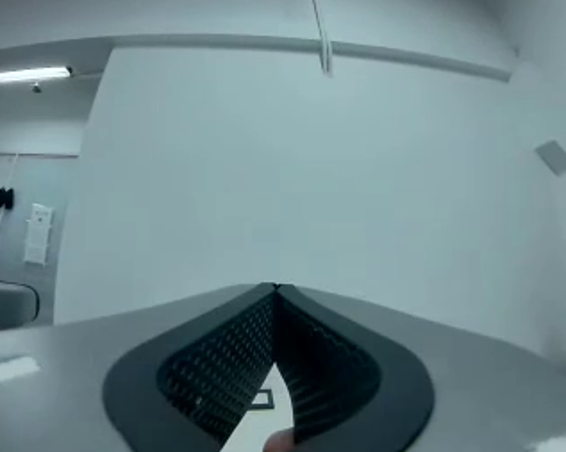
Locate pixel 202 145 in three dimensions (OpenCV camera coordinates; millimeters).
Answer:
(-307, -295, 964)

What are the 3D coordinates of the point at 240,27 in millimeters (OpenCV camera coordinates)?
(-206, -915, 1032)

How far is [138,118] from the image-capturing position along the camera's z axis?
949mm

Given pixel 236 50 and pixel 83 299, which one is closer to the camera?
pixel 83 299

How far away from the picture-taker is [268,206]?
37.58 inches

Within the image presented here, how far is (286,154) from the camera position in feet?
3.287

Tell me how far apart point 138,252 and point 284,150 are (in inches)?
25.24

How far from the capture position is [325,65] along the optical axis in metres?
1.101

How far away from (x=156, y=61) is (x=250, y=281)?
1.030 meters

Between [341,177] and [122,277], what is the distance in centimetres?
85.9

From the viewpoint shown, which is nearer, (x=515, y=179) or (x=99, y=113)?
(x=99, y=113)

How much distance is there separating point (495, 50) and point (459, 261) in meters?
1.470

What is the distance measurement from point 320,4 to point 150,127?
1.099 meters

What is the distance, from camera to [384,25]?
1.153 metres

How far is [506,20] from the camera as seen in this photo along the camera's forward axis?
1.307 metres

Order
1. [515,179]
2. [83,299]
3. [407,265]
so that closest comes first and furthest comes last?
[83,299]
[407,265]
[515,179]

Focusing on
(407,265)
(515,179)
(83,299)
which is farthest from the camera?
(515,179)

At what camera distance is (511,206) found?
1.104 metres

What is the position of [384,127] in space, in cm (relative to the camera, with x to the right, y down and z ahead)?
(45.2, -41.5, 108.6)

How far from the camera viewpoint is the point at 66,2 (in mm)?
935

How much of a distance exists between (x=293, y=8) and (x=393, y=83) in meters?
0.660

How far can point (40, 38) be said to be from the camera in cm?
88.5
